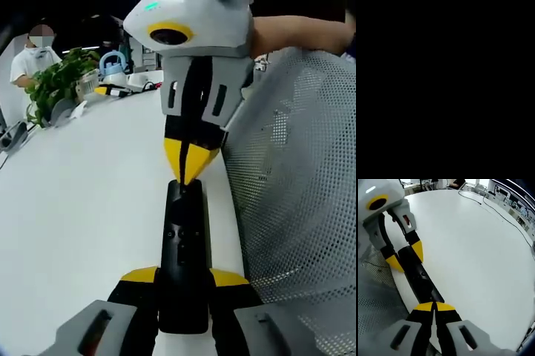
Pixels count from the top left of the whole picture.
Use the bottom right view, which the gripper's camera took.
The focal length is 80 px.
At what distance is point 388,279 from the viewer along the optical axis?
0.14 m

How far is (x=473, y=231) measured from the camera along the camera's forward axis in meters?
0.23

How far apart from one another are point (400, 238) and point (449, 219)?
0.18m

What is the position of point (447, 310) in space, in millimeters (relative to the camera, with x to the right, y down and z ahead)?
(2, 49, 81)

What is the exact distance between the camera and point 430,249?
181mm

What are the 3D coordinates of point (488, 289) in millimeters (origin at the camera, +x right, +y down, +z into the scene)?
(99, 50, 156)

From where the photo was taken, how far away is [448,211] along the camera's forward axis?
26.9 centimetres

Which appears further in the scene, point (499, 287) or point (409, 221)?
point (499, 287)

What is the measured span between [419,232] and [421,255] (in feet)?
0.34

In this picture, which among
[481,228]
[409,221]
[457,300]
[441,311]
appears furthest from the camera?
[481,228]

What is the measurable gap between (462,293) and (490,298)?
0.07m

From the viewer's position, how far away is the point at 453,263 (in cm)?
17.2

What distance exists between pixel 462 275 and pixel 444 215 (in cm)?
23.9

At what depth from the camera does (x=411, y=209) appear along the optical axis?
0.887 ft

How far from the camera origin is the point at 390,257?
0.11 metres

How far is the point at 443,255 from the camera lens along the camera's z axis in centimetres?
17.8

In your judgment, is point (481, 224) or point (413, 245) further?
point (481, 224)

